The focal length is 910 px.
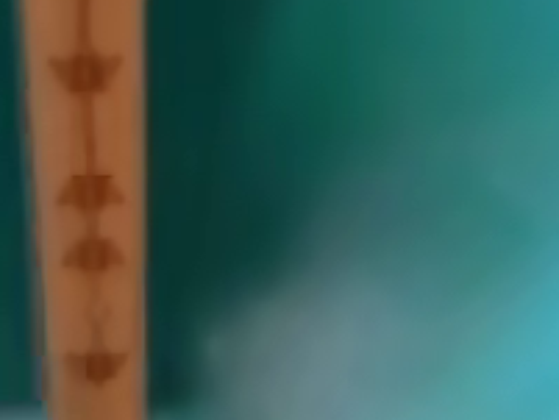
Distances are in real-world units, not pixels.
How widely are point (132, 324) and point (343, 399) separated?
0.90 inches

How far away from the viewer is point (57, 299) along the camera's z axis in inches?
2.75

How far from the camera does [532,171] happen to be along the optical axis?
0.079m

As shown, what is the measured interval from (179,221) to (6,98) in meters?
0.017

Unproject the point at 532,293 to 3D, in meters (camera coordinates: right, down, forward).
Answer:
(0.021, 0.007, 0.084)

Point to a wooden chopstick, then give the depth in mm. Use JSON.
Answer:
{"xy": [76, 154], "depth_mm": 66}

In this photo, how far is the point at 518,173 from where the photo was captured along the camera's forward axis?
0.079 meters

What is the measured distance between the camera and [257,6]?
6.8cm

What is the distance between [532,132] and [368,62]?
0.015 m

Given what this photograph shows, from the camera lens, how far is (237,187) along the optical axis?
0.241 feet

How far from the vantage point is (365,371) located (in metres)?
0.084

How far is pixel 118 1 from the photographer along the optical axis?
63 millimetres

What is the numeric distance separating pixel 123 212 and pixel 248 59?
0.014m

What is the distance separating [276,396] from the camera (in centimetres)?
8.3

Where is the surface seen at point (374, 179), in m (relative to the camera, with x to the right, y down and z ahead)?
(0.007, -0.002, 0.076)
